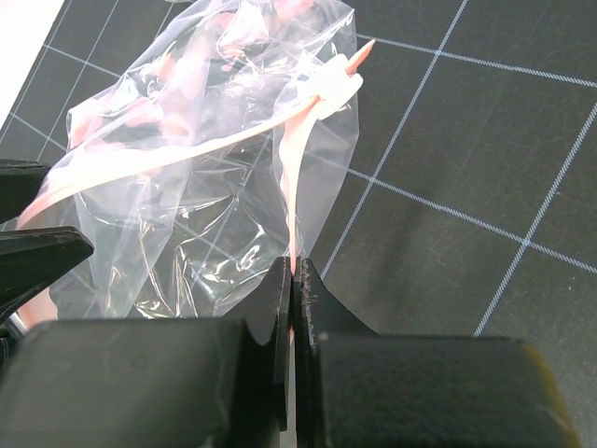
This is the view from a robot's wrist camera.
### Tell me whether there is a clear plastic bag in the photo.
Yes, there is.

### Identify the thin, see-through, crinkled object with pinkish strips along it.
It is a clear plastic bag.

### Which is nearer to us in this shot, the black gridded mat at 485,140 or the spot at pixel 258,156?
black gridded mat at 485,140

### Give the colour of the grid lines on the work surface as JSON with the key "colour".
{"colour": "white"}

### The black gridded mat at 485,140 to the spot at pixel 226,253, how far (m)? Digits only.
0.214

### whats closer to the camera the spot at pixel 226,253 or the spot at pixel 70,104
spot at pixel 226,253

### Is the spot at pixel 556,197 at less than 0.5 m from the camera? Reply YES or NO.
YES.

